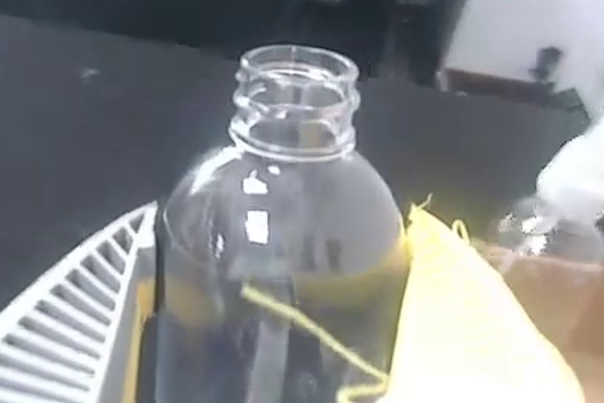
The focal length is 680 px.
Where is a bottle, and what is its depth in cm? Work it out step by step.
Pixel: (283, 215)
Endpoints: (164, 257), (407, 261)
Apparent size = sqrt((407 - 164)^2 + (261 - 257)^2) = 243 px
Physical size: about 4.1 cm
Depth = focal length * physical size / apparent size = 680 * 4.1 / 243 = 11.5 cm
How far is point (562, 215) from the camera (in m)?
0.225
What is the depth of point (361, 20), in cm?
163.6
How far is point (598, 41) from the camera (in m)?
1.623
